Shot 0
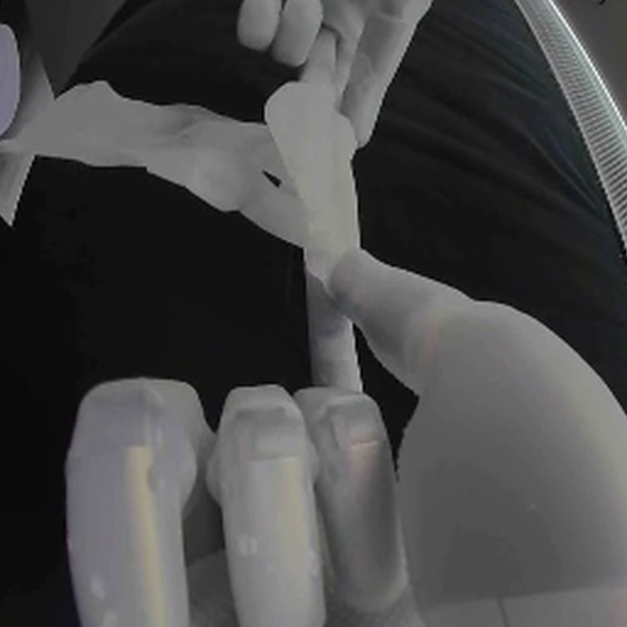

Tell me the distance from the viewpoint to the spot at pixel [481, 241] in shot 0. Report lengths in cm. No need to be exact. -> 74
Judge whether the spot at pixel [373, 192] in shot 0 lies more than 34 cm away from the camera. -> yes
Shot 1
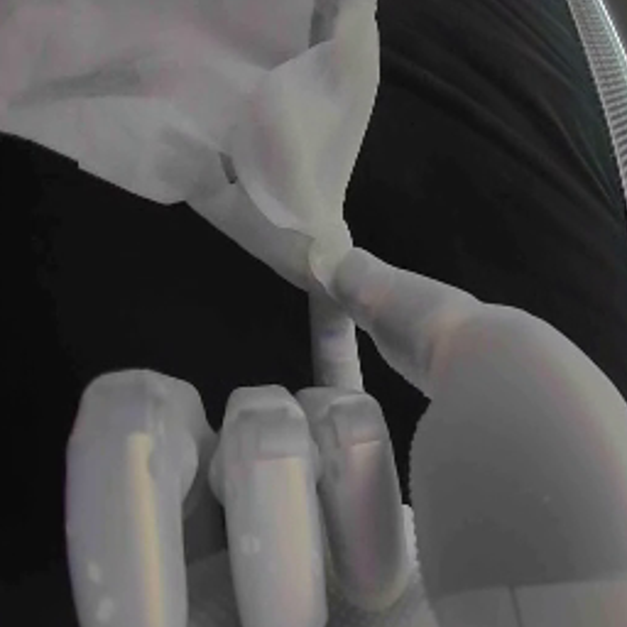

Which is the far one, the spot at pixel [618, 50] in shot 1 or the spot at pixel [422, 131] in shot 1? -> spot at pixel [618, 50] in shot 1
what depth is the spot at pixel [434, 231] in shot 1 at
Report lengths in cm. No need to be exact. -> 65
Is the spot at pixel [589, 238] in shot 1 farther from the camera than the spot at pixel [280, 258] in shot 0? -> yes
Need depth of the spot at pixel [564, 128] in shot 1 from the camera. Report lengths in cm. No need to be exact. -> 92
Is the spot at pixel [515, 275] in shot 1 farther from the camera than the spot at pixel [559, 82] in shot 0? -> no
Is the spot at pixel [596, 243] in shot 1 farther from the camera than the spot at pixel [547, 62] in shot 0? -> no
